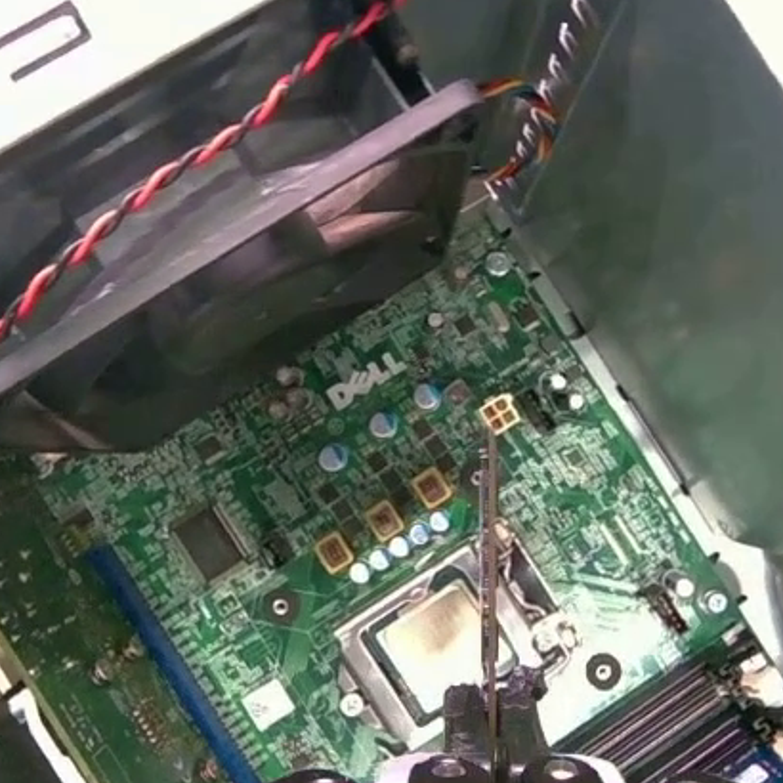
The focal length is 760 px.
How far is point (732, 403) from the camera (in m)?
0.188
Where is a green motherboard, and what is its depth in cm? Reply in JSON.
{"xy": [295, 535], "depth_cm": 24.2}
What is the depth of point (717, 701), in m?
0.242
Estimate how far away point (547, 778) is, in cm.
11.1
